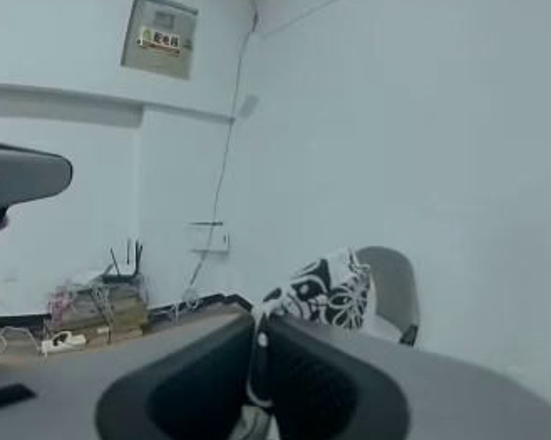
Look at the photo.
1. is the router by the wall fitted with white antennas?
No, its antennas are black
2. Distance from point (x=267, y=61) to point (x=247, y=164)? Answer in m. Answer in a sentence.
The real-world distance between point (x=247, y=164) and point (x=267, y=61) is approximately 0.81 m.
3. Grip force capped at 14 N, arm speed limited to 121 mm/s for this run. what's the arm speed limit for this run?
The arm speed limit is 121 mm/s.
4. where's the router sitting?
It's on top of the stacked boxes against the wall.
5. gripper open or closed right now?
Closed, or nearly so
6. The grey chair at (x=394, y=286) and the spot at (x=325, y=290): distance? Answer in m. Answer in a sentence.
The Euclidean distance from the grey chair at (x=394, y=286) to the spot at (x=325, y=290) measures 1.01 m.
